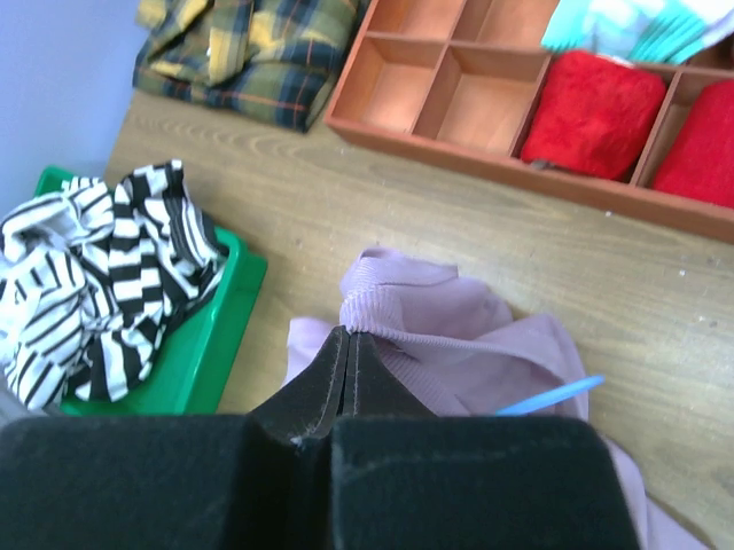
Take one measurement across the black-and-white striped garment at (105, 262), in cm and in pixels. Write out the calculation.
Real span ≈ 24.1 cm
Edge pixels: (90, 178), (128, 392)
Span in the image = √((128 - 90)² + (392 - 178)²) = 217 px
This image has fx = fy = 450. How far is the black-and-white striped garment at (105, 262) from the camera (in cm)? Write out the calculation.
Distance = focal length · real span / span in the image = 450 · 24.1 / 217 = 50.0 cm
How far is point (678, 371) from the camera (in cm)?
30.2
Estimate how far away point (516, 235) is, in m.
0.364
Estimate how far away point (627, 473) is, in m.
0.295
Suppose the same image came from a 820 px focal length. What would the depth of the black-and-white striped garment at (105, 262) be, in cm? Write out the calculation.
Distance = focal length · real span / span in the image = 820 · 24.1 / 217 = 91.1 cm
